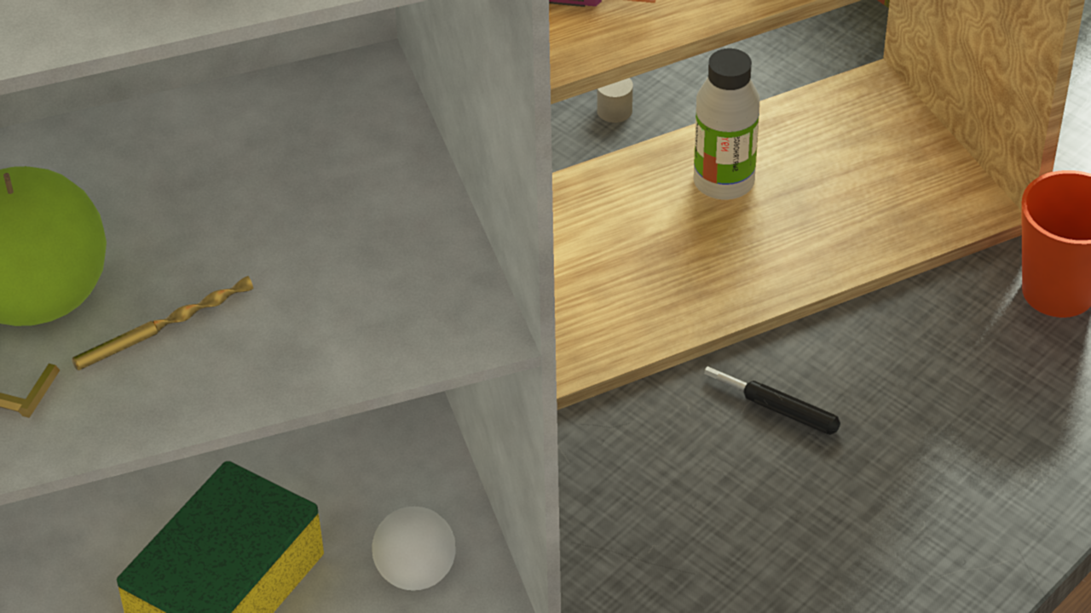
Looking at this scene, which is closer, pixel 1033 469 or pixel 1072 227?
pixel 1033 469

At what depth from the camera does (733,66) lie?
1668mm

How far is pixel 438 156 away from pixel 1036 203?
2.110 ft

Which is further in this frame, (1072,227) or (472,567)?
(1072,227)

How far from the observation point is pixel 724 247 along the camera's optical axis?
170.3 cm

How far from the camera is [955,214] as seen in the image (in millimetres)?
1723

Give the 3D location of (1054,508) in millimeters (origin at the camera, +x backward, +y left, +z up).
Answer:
(-1550, -329, -131)

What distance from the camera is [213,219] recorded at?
1.115 metres

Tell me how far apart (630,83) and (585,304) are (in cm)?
21.9

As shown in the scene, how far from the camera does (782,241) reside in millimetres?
1706

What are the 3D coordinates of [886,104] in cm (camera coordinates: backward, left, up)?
(-180.6, -25.7, 15.3)

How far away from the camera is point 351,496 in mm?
1278

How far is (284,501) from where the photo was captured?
1.225m

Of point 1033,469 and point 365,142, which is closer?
point 365,142

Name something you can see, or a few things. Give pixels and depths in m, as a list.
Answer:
- screwdriver (781, 403): 1.599 m

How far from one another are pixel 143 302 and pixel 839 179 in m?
0.785

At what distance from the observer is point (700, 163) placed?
5.658 feet

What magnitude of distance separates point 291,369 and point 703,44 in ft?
1.576
